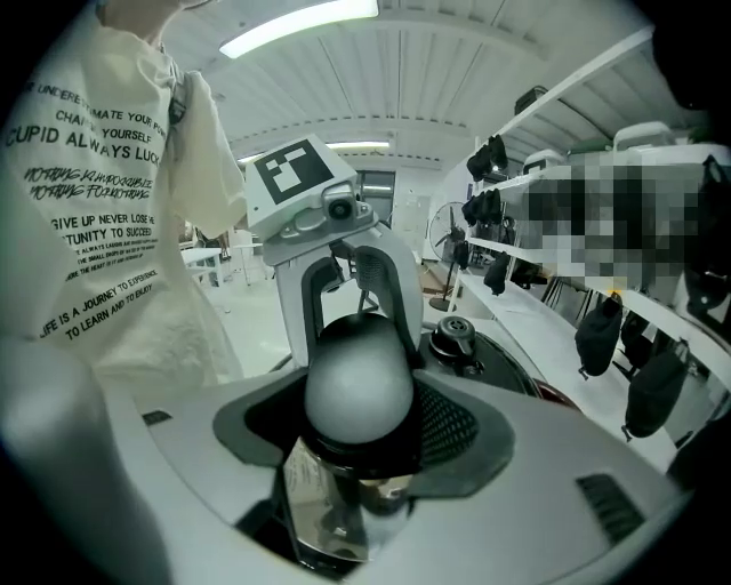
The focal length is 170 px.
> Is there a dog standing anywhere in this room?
No, there isn't one.
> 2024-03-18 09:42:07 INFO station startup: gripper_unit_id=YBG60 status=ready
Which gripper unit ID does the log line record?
It is YBG60.
> Taking depth into account, what's the distance between the handle at pixel x=356, y=389 and pixel x=495, y=233? Roughly is fine.
538 centimeters
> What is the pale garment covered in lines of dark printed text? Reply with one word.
Shirt
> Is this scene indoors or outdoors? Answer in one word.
Indoors
> How far away does pixel x=495, y=233 sit from the point where this was shot? Roughly is fine.
383 centimeters
> Let me know the depth of the handle at pixel x=356, y=389. Roughly is fine.
7 centimeters
